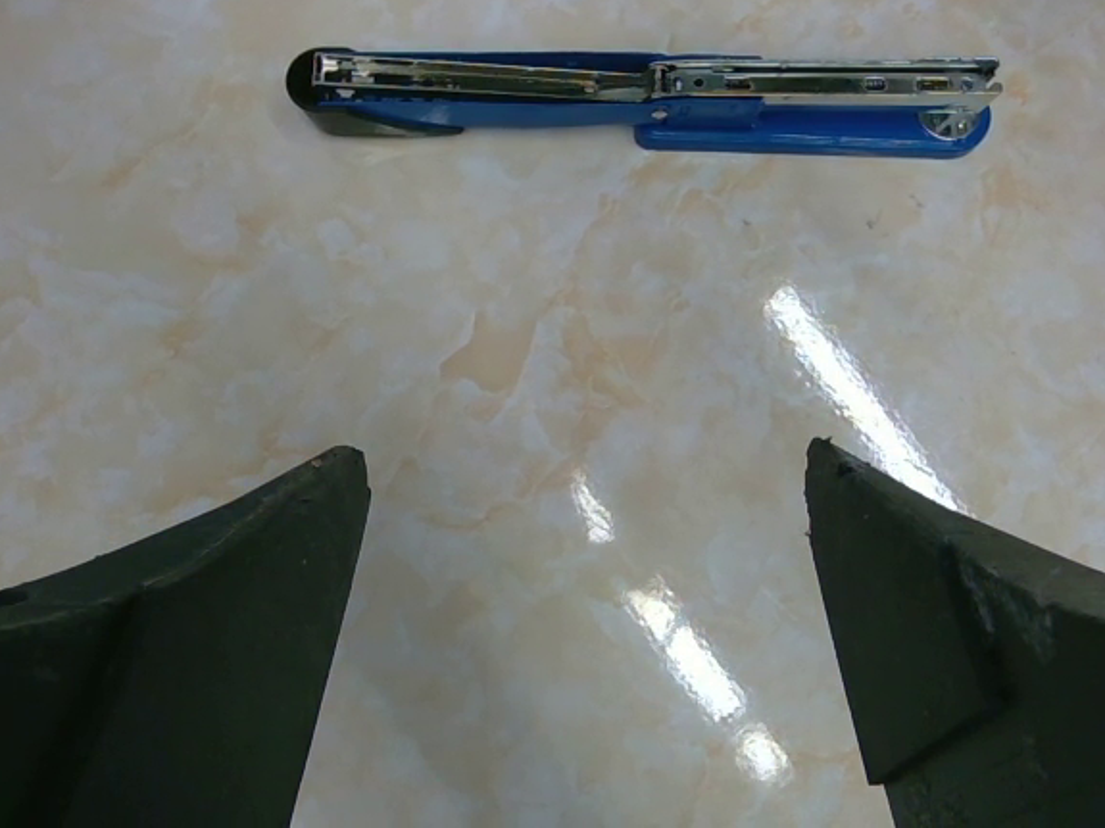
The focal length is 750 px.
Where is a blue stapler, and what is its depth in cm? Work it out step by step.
Location: (915, 108)
Edges: (290, 97), (988, 108)
Size in pixels = √((988 - 290)² + (108 - 97)²) = 698 px
Actual size ≈ 27.6 cm
Distance = focal length · actual size / size in pixels = 750 · 27.6 / 698 = 29.7 cm
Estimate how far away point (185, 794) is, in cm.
8.5
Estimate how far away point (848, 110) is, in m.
0.310
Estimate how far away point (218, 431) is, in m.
0.291
